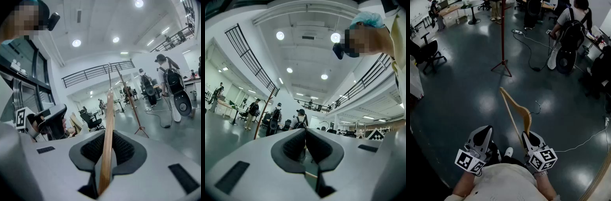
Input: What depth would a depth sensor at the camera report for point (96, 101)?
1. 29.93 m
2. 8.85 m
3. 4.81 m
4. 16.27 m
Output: 2. 8.85 m
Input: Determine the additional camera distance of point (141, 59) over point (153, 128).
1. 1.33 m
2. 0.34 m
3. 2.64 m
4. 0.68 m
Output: 3. 2.64 m
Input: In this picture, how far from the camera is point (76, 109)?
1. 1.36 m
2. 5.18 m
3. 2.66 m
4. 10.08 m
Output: 2. 5.18 m
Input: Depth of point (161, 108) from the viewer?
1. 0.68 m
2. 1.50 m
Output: 2. 1.50 m
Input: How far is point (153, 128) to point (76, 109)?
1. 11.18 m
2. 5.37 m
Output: 2. 5.37 m
